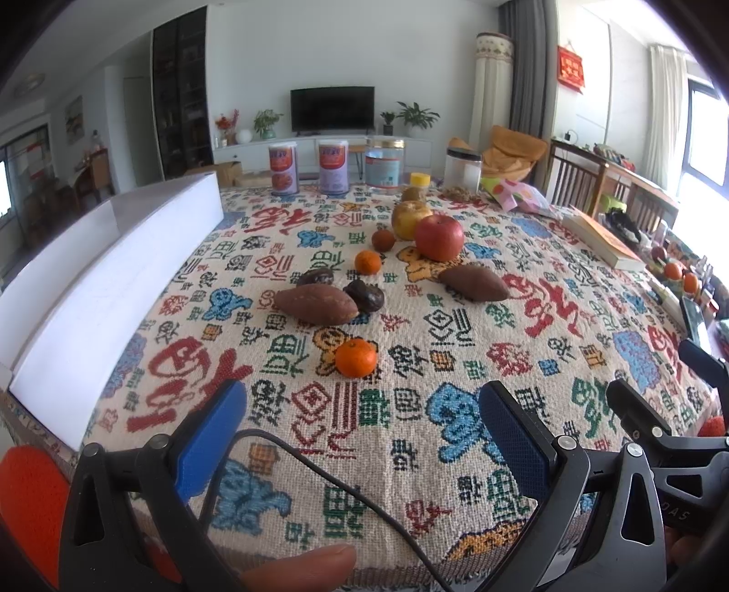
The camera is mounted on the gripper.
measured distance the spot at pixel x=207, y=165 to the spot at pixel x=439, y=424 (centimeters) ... 350
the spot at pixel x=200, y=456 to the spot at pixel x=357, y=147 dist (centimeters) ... 282
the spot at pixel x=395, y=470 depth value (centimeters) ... 17
